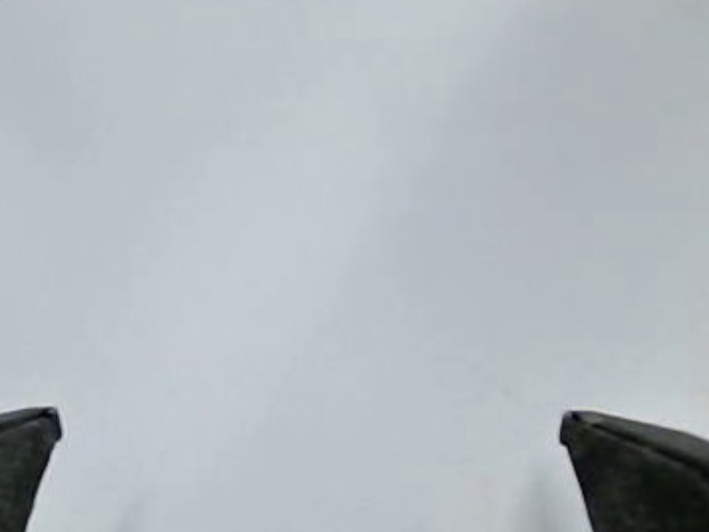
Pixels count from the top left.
So how far away from us is the spot at pixel (350, 531) in this picture (mm)?
About 120 millimetres.
What's the distance to the spot at pixel (620, 350) from the camera position (mm)?
About 132 millimetres.
Less than 86 millimetres from the camera: is that where the spot at pixel (167, 529) is? Answer yes or no.
No.
Can you tell how far the spot at pixel (390, 511) is from the camera (mm)?
About 121 millimetres.
Compute the depth of the spot at pixel (461, 527) in camera coordinates. Report lengths in mm.
About 116 millimetres.
